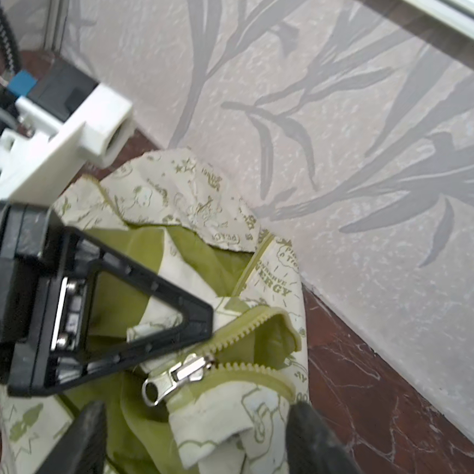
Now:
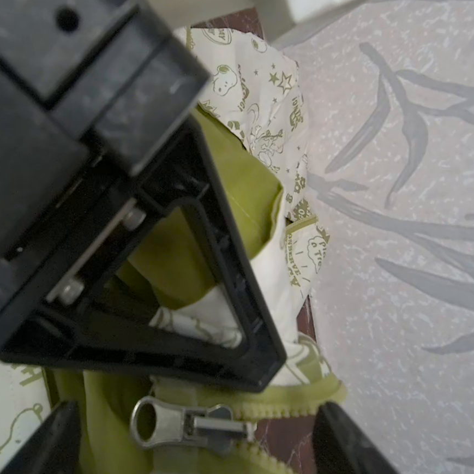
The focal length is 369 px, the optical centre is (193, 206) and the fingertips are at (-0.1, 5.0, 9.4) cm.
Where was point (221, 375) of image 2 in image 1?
[180, 339]
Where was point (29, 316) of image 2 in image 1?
[49, 365]
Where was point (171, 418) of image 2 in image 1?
[165, 381]
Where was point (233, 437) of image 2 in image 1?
[204, 367]
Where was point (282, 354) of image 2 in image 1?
[209, 307]
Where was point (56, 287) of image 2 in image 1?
[52, 342]
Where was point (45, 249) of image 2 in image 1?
[37, 326]
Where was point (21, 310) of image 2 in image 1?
[42, 363]
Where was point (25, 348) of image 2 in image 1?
[56, 384]
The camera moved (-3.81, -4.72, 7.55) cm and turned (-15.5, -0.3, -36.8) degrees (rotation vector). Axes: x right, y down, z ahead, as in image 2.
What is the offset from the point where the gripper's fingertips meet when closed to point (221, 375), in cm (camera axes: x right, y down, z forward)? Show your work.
In image 1: (180, 339)
Lens distortion: small
Without the rotation = (180, 339) rotated by (15.5, 0.3, 36.8) degrees = (139, 209)
Parallax in y = 209 − 375 = -166 px
Pixels from centre = 209 − 206 = 3 px
Depth = (focal length × move down − pixels from centre × move ahead) ÷ parallax = (369 × (-4.72) − 3 × 7.55) ÷ (-166) = (-1741.68 − 22.65) ÷ (-166) = -1764.33 ÷ (-166) = 10.6 cm
Right of the camera ≈ 0.8 cm
Down from the camera ≈ 4.5 cm
From the fingertips = (right, down, depth) − fingertips = (0.8, 4.5, 10.6) − (-0.1, 5.0, 9.4) = (0.9, -0.5, 1.2) cm
Is that point where the fingertips would close? maybe
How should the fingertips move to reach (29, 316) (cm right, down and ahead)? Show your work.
In image 1: (49, 365)
Lens distortion: small
Without the rotation = (49, 365) rotated by (15.5, 0.3, 36.8) degrees = (23, 154)
Parallax in y = 154 − 316 = -162 px
Pixels from centre = 154 − 206 = -52 px
Depth = (focal length × move down − pixels from centre × move ahead) ÷ parallax = (369 × (-4.72) − (-52) × 7.55) ÷ (-162) = (-1741.68 − (-392.6)) ÷ (-162) = -1349.08 ÷ (-162) = 8.3 cm
Right of the camera ≈ -3.7 cm
Down from the camera ≈ 2.3 cm
From the fingertips = (right, down, depth) − fingertips = (-3.7, 2.3, 8.3) − (-0.1, 5.0, 9.4) = (-3.6, -2.7, -1.1) cm
Is that point where the fingertips would close? no
